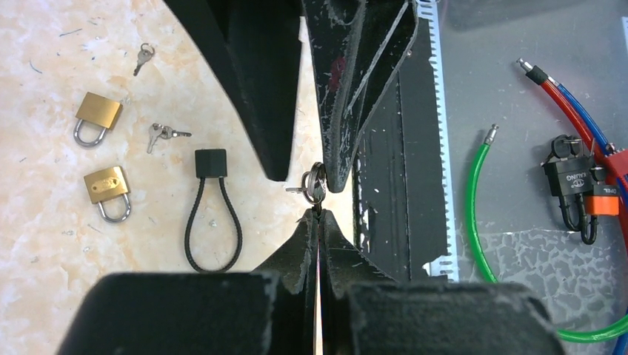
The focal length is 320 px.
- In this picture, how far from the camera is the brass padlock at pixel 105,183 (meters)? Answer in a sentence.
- Seen from the camera, the brass padlock at pixel 105,183 lies at a depth of 0.334 m.
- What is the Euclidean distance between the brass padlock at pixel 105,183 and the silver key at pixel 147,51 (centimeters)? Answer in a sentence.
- The 3D distance between the brass padlock at pixel 105,183 and the silver key at pixel 147,51 comes to 16.2 cm.
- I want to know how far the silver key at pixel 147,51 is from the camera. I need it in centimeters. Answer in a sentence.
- The silver key at pixel 147,51 has a depth from the camera of 37.5 cm.
